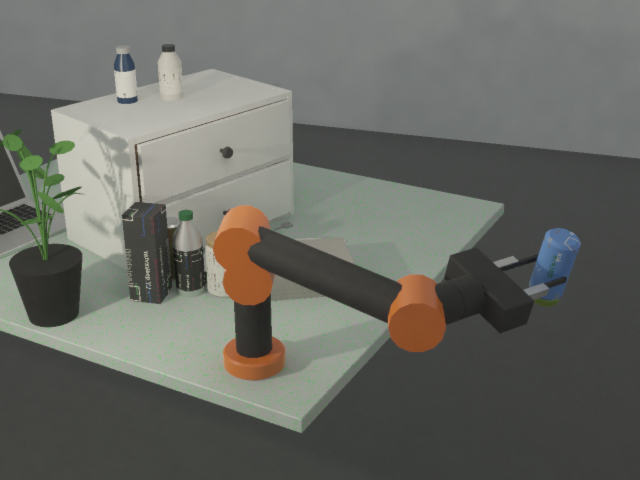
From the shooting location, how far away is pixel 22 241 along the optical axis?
2241 millimetres

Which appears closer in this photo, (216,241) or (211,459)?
(216,241)

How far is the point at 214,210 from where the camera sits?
7.177ft

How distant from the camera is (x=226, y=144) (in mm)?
2153

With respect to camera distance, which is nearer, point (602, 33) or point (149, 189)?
point (149, 189)

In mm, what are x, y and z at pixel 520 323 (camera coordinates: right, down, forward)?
(330, 137, 1545)

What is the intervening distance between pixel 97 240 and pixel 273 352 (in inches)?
25.33

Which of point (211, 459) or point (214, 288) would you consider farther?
point (211, 459)

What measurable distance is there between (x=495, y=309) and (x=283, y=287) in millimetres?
592

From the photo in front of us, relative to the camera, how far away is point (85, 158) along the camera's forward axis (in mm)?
2104

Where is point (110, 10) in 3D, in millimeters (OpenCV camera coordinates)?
(-1282, -1405, 5750)

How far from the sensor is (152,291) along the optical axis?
1979 millimetres

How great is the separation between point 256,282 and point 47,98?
489.8 centimetres

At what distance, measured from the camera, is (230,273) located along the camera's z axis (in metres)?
1.65

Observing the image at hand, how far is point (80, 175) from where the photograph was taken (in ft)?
7.03

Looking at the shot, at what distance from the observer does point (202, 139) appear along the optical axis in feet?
6.87

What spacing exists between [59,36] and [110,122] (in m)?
4.18
